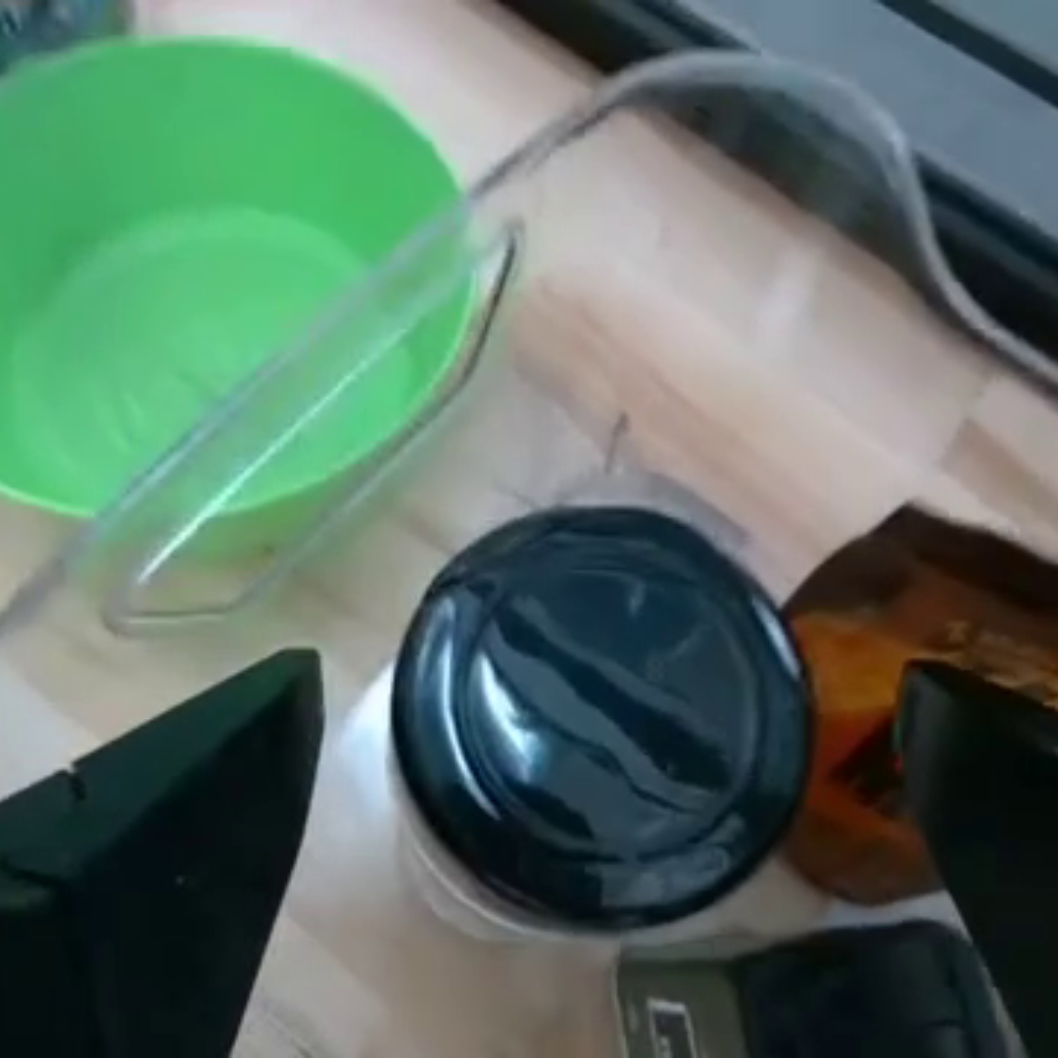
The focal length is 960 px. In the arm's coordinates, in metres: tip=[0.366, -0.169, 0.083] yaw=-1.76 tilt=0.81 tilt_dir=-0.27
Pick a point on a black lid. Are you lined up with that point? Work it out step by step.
Black lid: at (598, 706)
Going straight down, the gripper lands at: (619, 693)
Gap right in the image ≈ -0.004 m
Gap up in the image ≈ -0.005 m
Image right, in the arm's axes = (cos(yaw), sin(yaw)) = (cos(-1.76), sin(-1.76)) = (-0.188, -0.982)
Image up, in the arm's axes = (-sin(yaw), cos(yaw)) = (0.982, -0.188)
Move = gap right × image right + gap up × image up = -0.004 × (-0.188, -0.982) + (-0.005) × (0.982, -0.188) = (-0.004, 0.005) m
New position = tip + move = (0.366, -0.169) + (-0.004, 0.005) = (0.362, -0.164) m
Length of the move = √((-0.004)² + 0.005²) = 0.006 m
Lined up (within 0.02 m)? 0.006 < 0.02, so yes
